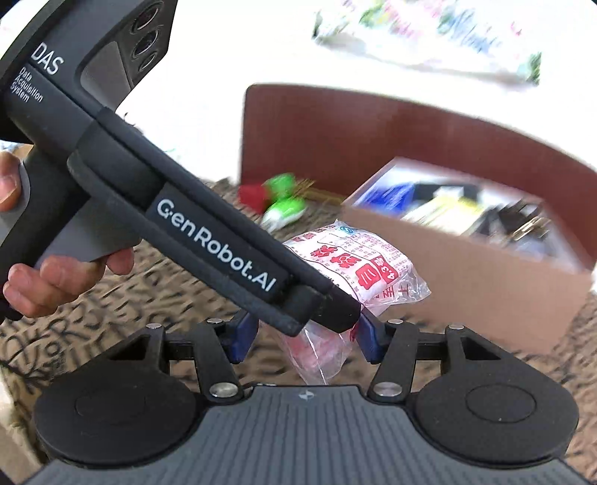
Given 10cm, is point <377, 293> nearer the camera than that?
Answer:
Nope
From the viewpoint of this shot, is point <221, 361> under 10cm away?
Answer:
Yep
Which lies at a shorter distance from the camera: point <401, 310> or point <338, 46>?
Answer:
point <401, 310>
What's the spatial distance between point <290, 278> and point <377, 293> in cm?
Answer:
7.9
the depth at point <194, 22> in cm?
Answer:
54.2
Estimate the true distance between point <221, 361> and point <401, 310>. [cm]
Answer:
26.3
